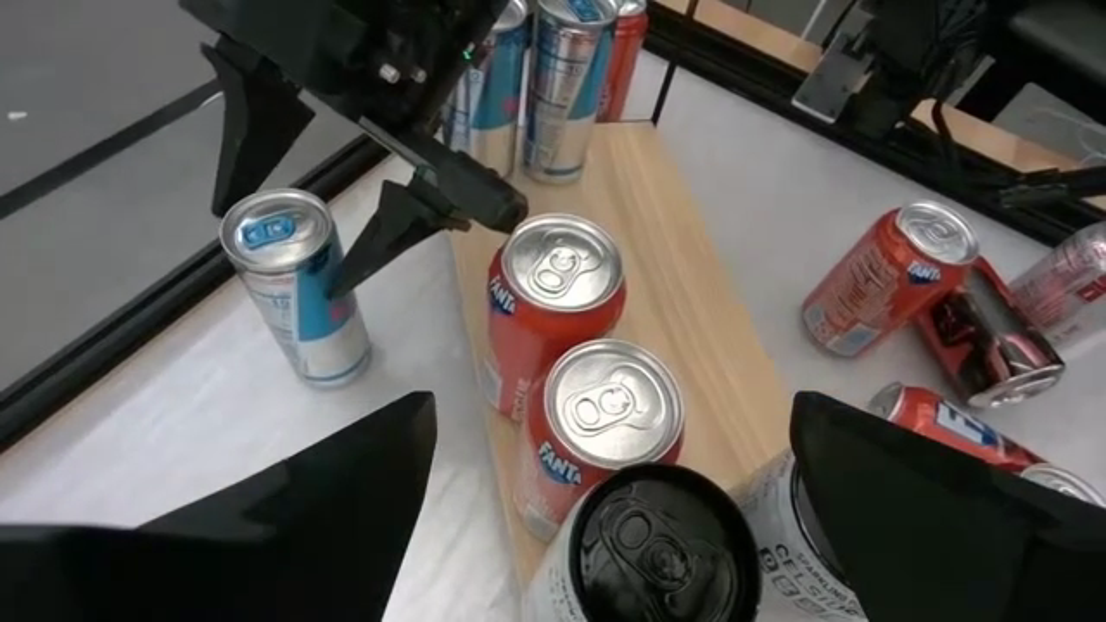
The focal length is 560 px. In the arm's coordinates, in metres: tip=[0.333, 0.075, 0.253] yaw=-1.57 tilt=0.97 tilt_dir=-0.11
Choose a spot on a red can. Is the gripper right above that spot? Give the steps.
Red can: at (555, 273)
Going straight down, the gripper lands at: (558, 508)
Gap right in the picture ≈ 0.003 m
Gap up in the picture ≈ 0.107 m
Picture right, in the arm's axes = (cos(yaw), sin(yaw)) = (cos(-1.57), sin(-1.57)) = (0.001, -1.000)
Picture up, in the arm's axes = (-sin(yaw), cos(yaw)) = (1.000, 0.001)
Move = gap right · picture right + gap up · picture up = 0.003 · (0.001, -1.000) + 0.107 · (1.000, 0.001) = (0.107, -0.003) m
Goal = tip + move = (0.333, 0.075) + (0.107, -0.003) = (0.440, 0.072) m
Length of the move = √(0.107² + (-0.003)²) = 0.107 m
Lined up (within 0.02 m)? 0.107 ≥ 0.02, so no
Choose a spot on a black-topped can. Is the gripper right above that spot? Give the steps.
Black-topped can: at (650, 555)
Going straight down, the gripper lands at: (558, 508)
Gap right in the picture ≈ 0.025 m
Gap up in the picture ≈ -0.013 m
Picture right, in the arm's axes = (cos(yaw), sin(yaw)) = (cos(-1.57), sin(-1.57)) = (0.001, -1.000)
Picture up, in the arm's axes = (-sin(yaw), cos(yaw)) = (1.000, 0.001)
Move = gap right · picture right + gap up · picture up = 0.025 · (0.001, -1.000) + (-0.013) · (1.000, 0.001) = (-0.013, -0.025) m
Goal = tip + move = (0.333, 0.075) + (-0.013, -0.025) = (0.320, 0.050) m
Length of the move = √((-0.013)² + (-0.025)²) = 0.028 m
Lined up (within 0.02 m)? 0.028 ≥ 0.02, so no
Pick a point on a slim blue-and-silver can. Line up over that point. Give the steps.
Slim blue-and-silver can: at (279, 234)
Going straight down, the gripper lands at: (558, 508)
Gap right in the picture ≈ -0.129 m
Gap up in the picture ≈ 0.144 m
Picture right, in the arm's axes = (cos(yaw), sin(yaw)) = (cos(-1.57), sin(-1.57)) = (0.001, -1.000)
Picture up, in the arm's axes = (-sin(yaw), cos(yaw)) = (1.000, 0.001)
Move = gap right · picture right + gap up · picture up = -0.129 · (0.001, -1.000) + 0.144 · (1.000, 0.001) = (0.144, 0.129) m
Goal = tip + move = (0.333, 0.075) + (0.144, 0.129) = (0.477, 0.204) m
Length of the move = √(0.144² + 0.129²) = 0.193 m
Lined up to begin with (within 0.02 m)? 0.193 ≥ 0.02, so no
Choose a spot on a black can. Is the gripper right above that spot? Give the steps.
Black can: at (996, 355)
Going straight down, the gripper lands at: (558, 508)
Gap right in the picture ≈ 0.345 m
Gap up in the picture ≈ 0.162 m
Picture right, in the arm's axes = (cos(yaw), sin(yaw)) = (cos(-1.57), sin(-1.57)) = (0.001, -1.000)
Picture up, in the arm's axes = (-sin(yaw), cos(yaw)) = (1.000, 0.001)
Move = gap right · picture right + gap up · picture up = 0.345 · (0.001, -1.000) + 0.162 · (1.000, 0.001) = (0.162, -0.345) m
Goal = tip + move = (0.333, 0.075) + (0.162, -0.345) = (0.495, -0.270) m
Length of the move = √(0.162² + (-0.345)²) = 0.381 m
Lined up (within 0.02 m)? 0.381 ≥ 0.02, so no
